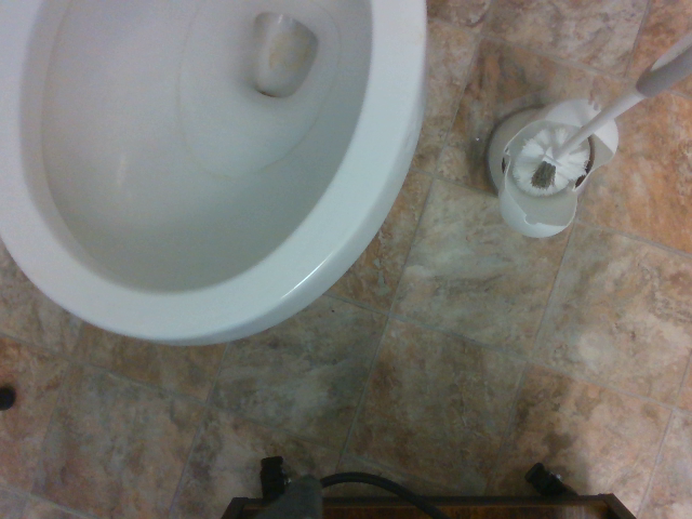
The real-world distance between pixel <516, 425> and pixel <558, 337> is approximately 5 in.
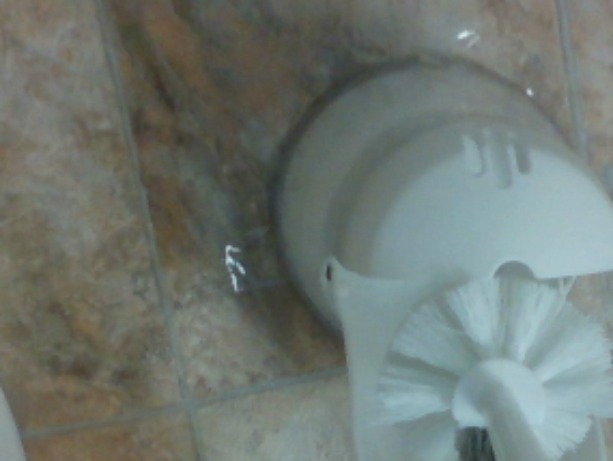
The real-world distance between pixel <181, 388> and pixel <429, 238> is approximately 8 in.
